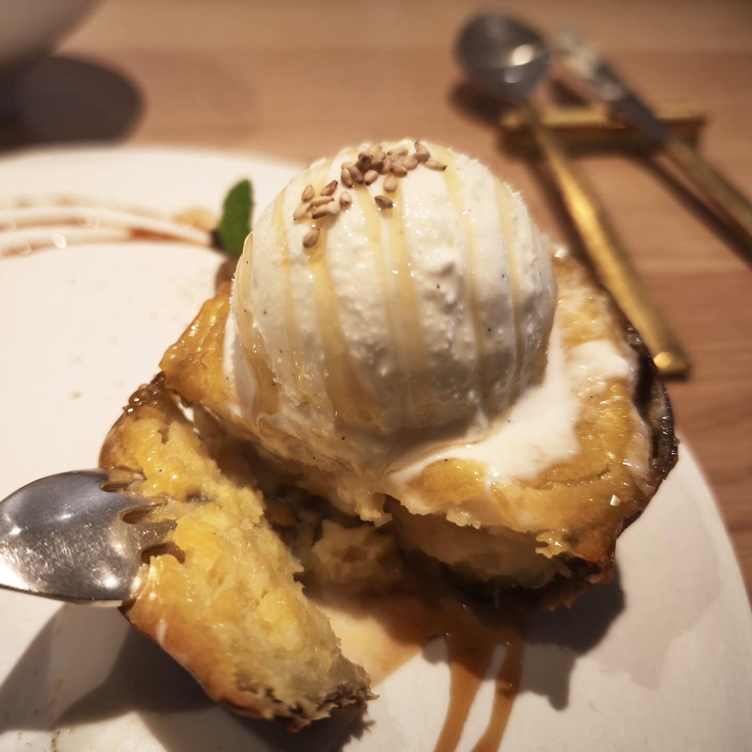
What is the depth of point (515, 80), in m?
0.225
